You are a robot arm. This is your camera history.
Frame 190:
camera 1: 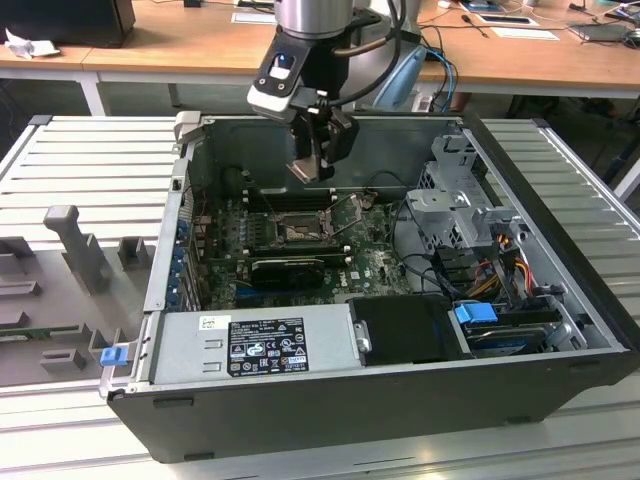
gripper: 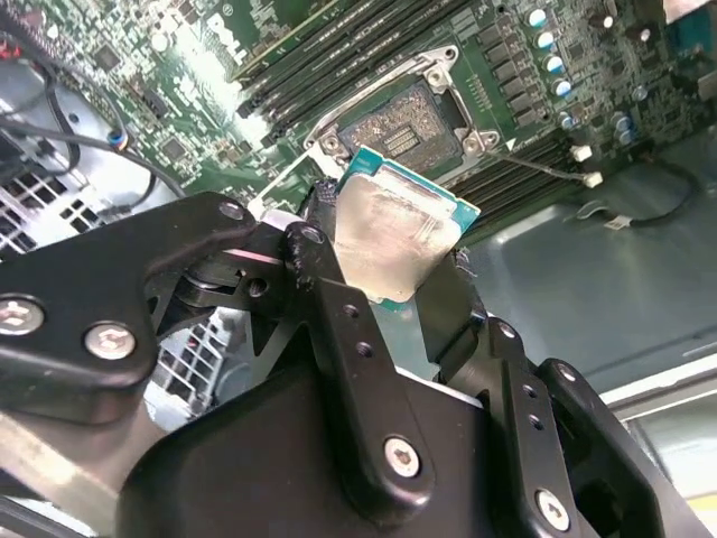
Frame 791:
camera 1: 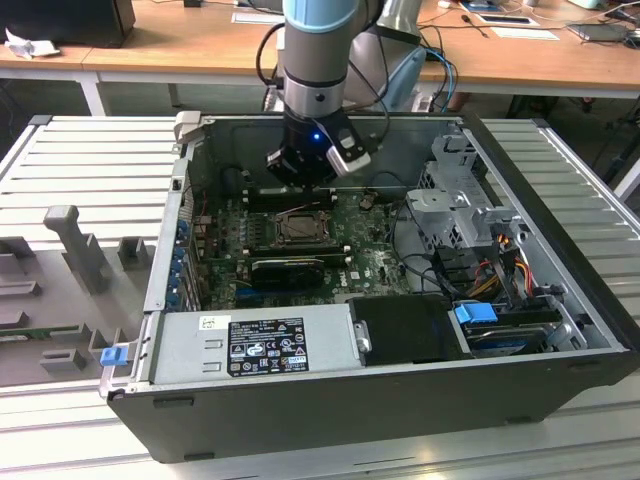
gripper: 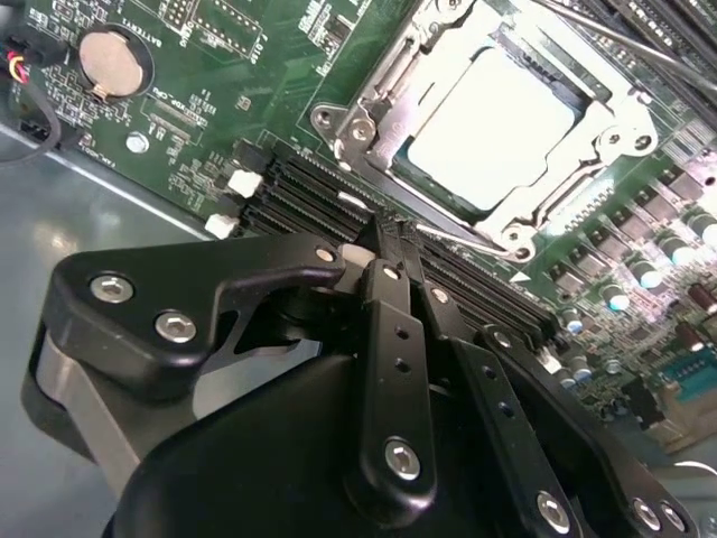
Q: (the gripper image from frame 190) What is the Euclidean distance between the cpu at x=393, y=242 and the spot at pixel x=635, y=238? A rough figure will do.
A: Approximately 17 cm
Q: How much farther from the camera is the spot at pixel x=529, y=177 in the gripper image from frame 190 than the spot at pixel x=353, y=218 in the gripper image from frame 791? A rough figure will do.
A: 11 cm
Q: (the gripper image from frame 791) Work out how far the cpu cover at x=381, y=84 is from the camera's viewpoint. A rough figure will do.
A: Approximately 14 cm
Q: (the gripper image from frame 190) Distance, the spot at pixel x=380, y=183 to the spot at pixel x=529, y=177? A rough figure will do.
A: Approximately 18 cm
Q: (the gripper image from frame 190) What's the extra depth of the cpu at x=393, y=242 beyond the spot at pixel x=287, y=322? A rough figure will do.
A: Approximately 5 cm
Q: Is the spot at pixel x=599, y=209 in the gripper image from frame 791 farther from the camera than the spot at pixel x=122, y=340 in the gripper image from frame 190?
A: Yes
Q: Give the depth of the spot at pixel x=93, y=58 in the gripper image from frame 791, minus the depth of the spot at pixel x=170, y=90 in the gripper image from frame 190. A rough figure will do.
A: -12 cm
